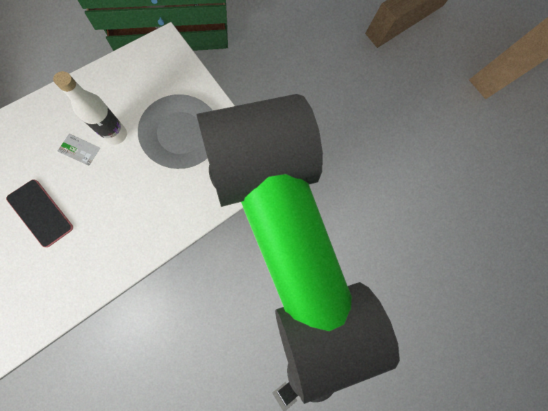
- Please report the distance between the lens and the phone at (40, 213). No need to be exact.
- 689 millimeters
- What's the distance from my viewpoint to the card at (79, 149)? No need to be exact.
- 735 millimeters
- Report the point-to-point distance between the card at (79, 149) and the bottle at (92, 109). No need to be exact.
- 183 millimeters
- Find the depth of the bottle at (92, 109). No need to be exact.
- 604 millimeters
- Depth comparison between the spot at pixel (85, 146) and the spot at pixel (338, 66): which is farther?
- the spot at pixel (338, 66)
